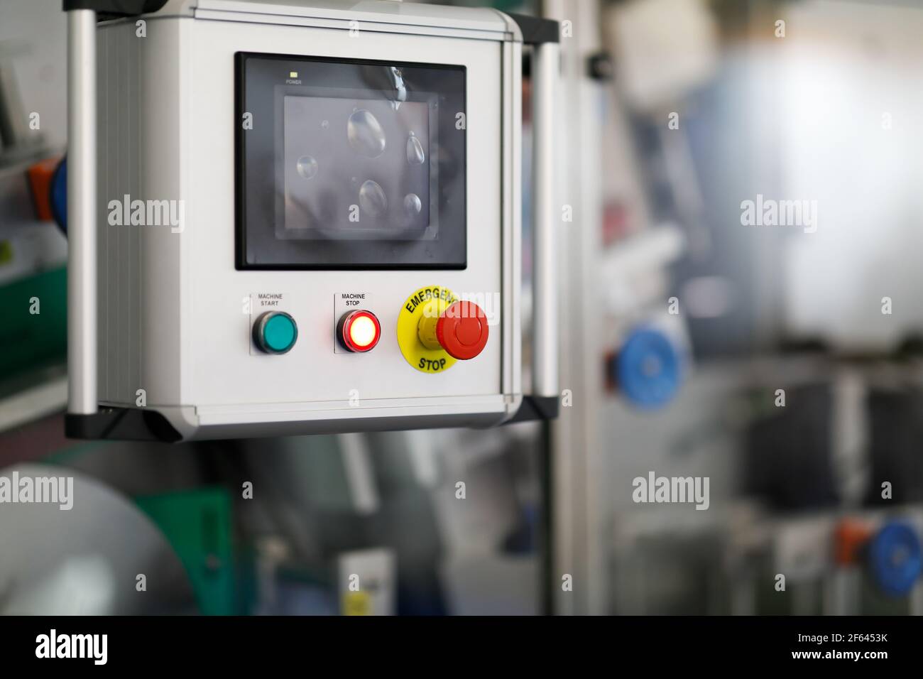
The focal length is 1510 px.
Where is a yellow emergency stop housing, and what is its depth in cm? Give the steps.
Position in the image: (427, 319)
Edges: (423, 371), (425, 288)
Size in pixels = √((425 − 423)² + (371 − 288)²) = 83 px
Physical size ≈ 6.2 cm
Depth = focal length × physical size ÷ size in pixels = 1510 × 6.2 ÷ 83 = 112.8 cm
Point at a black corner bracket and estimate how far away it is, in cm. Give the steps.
Position in the image: (121, 426)
Edges: (64, 423), (178, 432)
Size in pixels = √((178 − 64)² + (432 − 423)²) = 114 px
Physical size ≈ 8.0 cm
Depth = focal length × physical size ÷ size in pixels = 1510 × 8.0 ÷ 114 = 106.0 cm
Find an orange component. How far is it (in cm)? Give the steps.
Position in the image: (42, 187)
Edges: (42, 221), (43, 160)
Size in pixels = √((43 − 42)² + (221 − 160)²) = 61 px
Physical size ≈ 5.2 cm
Depth = focal length × physical size ÷ size in pixels = 1510 × 5.2 ÷ 61 = 128.7 cm
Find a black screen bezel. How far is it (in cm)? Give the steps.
Position in the image: (345, 249)
Edges: (234, 148), (465, 226)
Size in pixels = √((465 − 234)² + (226 − 148)²) = 244 px
Physical size ≈ 17.8 cm
Depth = focal length × physical size ÷ size in pixels = 1510 × 17.8 ÷ 244 = 110.2 cm
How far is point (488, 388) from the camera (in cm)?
114.8
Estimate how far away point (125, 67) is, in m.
1.07
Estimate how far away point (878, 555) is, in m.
1.60
